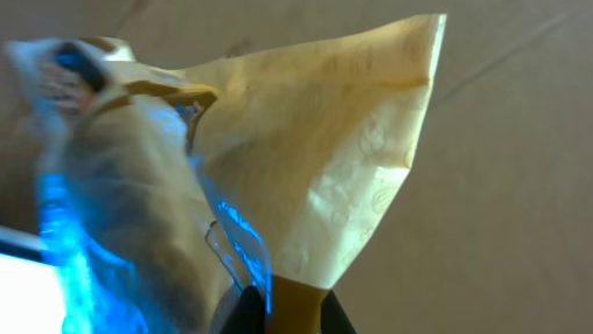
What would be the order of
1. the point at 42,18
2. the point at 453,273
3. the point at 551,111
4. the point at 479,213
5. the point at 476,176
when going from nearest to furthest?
the point at 42,18 < the point at 551,111 < the point at 476,176 < the point at 479,213 < the point at 453,273

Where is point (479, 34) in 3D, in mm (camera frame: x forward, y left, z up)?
(203, -98, 71)

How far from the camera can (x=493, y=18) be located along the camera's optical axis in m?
0.199

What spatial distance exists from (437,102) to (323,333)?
0.611 feet

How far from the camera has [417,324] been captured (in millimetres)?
364

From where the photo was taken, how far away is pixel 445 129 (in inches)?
9.28

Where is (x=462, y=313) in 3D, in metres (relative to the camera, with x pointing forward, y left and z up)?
(0.362, -0.160, -0.141)

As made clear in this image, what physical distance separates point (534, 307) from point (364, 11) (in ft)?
1.139

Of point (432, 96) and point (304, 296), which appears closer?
point (304, 296)

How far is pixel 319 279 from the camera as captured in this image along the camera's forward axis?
7.7 cm

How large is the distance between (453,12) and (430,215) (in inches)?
5.66

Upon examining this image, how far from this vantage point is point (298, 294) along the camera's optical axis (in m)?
0.077

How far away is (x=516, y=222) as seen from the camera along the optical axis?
294 mm

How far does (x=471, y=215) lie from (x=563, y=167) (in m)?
0.070

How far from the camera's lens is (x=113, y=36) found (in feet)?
0.599

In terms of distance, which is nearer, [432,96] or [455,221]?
[432,96]

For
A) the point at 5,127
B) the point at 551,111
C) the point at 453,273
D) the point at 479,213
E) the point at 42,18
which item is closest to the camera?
the point at 42,18

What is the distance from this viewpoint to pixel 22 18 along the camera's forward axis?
174 millimetres

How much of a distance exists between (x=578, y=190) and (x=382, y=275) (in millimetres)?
160

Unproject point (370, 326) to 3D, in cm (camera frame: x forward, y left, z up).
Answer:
(35.5, -7.0, -15.0)

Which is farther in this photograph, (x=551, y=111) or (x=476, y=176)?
(x=476, y=176)

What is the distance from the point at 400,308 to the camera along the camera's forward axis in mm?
345
